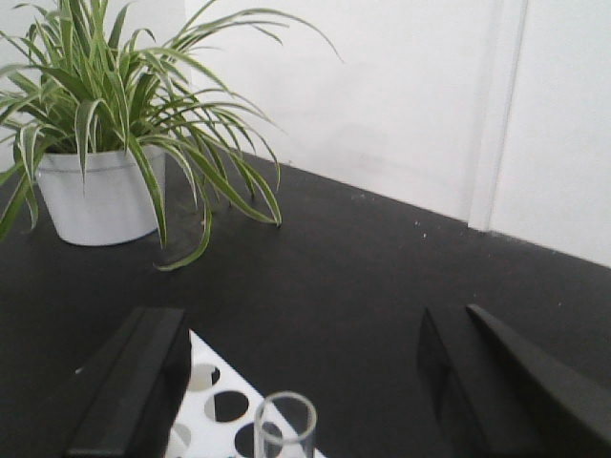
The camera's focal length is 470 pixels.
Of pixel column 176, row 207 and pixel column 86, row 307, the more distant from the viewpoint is pixel column 176, row 207.
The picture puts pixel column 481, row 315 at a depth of 0.10 meters.
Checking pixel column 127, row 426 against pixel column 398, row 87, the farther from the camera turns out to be pixel column 398, row 87.
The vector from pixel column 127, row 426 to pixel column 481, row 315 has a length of 0.07 meters.
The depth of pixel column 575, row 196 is 0.58 meters.
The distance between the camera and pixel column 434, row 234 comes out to 0.65 meters.
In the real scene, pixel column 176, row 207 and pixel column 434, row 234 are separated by 0.39 meters, point to point.
